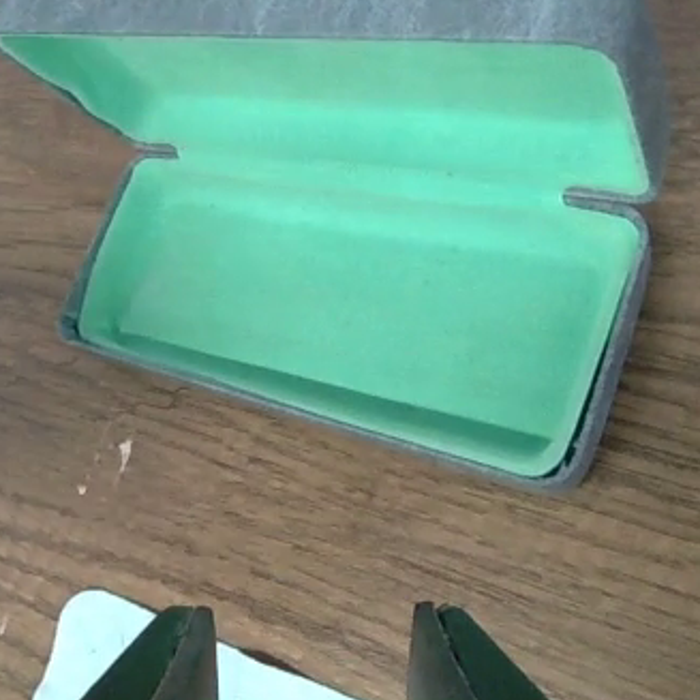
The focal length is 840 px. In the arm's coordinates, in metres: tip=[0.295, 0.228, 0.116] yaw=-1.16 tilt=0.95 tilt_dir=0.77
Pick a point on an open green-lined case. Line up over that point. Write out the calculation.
Open green-lined case: at (369, 270)
Where the gripper would land: (522, 694)
Error right in the image ≈ -0.030 m
Error up in the image ≈ 0.109 m
Image right, in the arm's axes = (cos(yaw), sin(yaw)) = (cos(-1.16), sin(-1.16)) = (0.399, -0.917)
Image up, in the arm's axes = (-sin(yaw), cos(yaw)) = (0.917, 0.399)
Move = error right · image right + error up · image up = -0.030 · (0.399, -0.917) + 0.109 · (0.917, 0.399) = (0.088, 0.071) m
Target = tip + move = (0.295, 0.228) + (0.088, 0.071) = (0.383, 0.299) m
Distance to move = √(0.088² + 0.071²) = 0.113 m
Lined up to begin with (within 0.02 m)? 0.113 ≥ 0.02, so no
